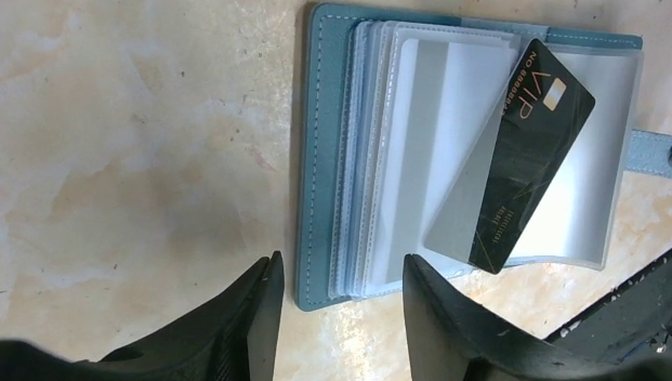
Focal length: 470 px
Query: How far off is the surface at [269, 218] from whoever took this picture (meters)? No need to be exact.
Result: 0.16
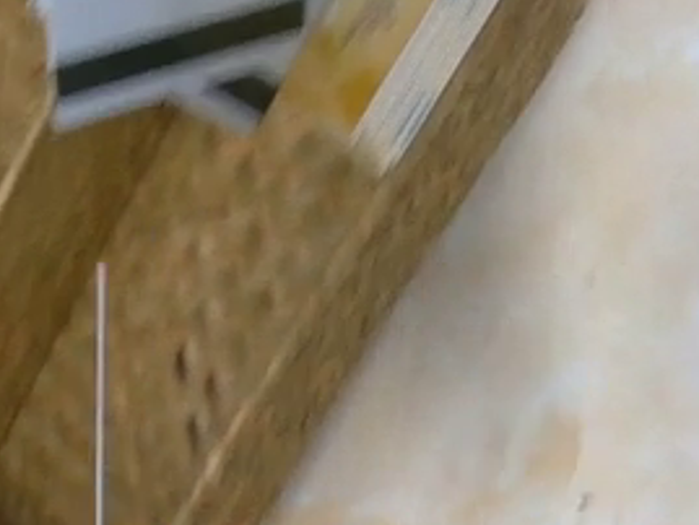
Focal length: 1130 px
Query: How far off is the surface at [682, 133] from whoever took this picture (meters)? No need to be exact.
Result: 0.32
